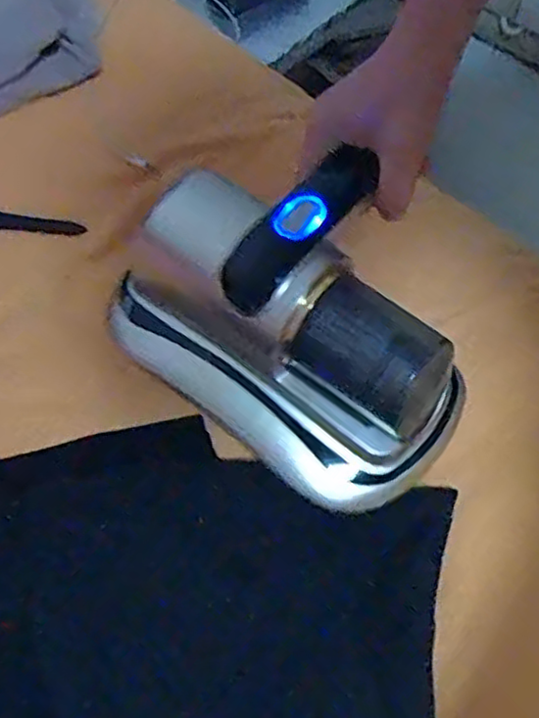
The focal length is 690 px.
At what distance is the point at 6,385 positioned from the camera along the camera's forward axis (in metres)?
0.519

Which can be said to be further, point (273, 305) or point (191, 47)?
point (191, 47)

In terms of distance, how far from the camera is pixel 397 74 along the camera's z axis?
1.292ft

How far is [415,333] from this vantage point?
1.233 feet

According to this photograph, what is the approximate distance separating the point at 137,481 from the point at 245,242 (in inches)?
7.29

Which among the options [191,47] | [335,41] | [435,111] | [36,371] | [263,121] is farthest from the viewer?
[335,41]

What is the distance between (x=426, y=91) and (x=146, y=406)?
30.9 centimetres

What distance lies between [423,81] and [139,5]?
0.418m

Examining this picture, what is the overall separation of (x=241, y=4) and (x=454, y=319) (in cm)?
52.8

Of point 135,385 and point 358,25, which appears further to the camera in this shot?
point 358,25

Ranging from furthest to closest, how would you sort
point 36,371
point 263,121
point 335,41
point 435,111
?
point 335,41, point 263,121, point 36,371, point 435,111

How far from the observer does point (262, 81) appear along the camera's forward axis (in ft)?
2.524

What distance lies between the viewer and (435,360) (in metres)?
0.376

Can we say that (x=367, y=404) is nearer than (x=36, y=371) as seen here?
Yes

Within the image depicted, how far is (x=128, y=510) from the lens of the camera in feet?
1.499

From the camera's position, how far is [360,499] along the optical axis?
39.6 cm

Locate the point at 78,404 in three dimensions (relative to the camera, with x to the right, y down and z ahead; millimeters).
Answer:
(-146, 33, 535)

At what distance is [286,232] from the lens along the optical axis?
14.50 inches

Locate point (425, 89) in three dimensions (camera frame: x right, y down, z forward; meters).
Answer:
(0.094, -0.162, 0.400)

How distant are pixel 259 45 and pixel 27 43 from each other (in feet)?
0.912

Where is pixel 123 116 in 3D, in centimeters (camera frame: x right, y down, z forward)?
(-14.6, -24.5, 68.1)

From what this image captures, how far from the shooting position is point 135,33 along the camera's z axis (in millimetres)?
686

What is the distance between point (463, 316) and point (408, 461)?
0.528 ft
